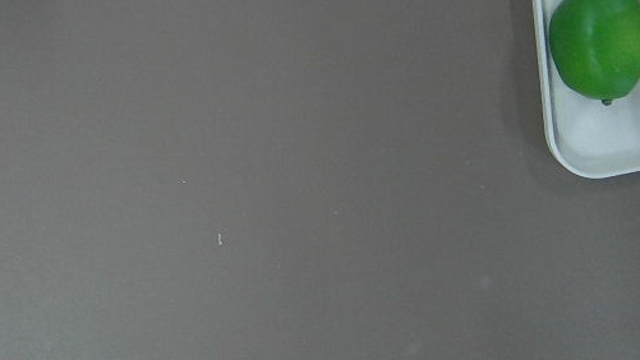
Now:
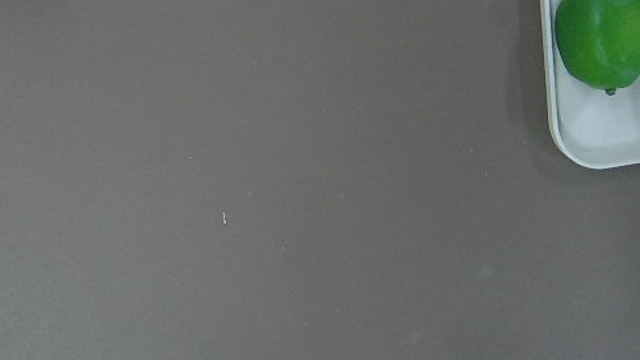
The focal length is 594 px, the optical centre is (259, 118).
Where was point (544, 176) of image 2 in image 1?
[543, 187]
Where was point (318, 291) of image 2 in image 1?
[316, 308]
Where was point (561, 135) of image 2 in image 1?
[558, 146]
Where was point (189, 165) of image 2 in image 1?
[183, 188]
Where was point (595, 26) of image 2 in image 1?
[589, 38]
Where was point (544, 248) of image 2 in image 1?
[544, 258]
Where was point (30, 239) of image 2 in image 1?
[29, 265]
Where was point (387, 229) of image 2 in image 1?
[384, 244]
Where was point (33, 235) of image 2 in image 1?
[33, 262]
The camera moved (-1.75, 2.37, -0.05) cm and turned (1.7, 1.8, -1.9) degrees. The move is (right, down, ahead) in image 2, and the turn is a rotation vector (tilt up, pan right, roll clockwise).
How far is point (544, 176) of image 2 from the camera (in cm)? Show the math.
Same point in image 1: (543, 187)
Lens distortion: small
With the camera's turn undone = (543, 187) rotated by (-1.7, -1.8, 1.9) degrees = (519, 213)
Shift in y = 213 − 176 = 37 px
Pixels from centre = 213 − 118 = 95 px
Depth = (focal length × move down − pixels from centre × move ahead) ÷ shift = (594 × 2.37 − 95 × (-0.05)) ÷ 37 = (1407.78 − (-4.75)) ÷ 37 = 1412.53 ÷ 37 = 38.2 cm
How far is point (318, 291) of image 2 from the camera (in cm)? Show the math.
Same point in image 1: (316, 308)
Lens distortion: small
With the camera's turn undone = (316, 308) rotated by (-1.7, -1.8, 1.9) degrees = (291, 329)
Shift in y = 329 − 291 = 38 px
Pixels from centre = 329 − 118 = 211 px
Depth = (focal length × move down − pixels from centre × move ahead) ÷ shift = (594 × 2.37 − 211 × (-0.05)) ÷ 38 = (1407.78 − (-10.55)) ÷ 38 = 1418.33 ÷ 38 = 37.3 cm
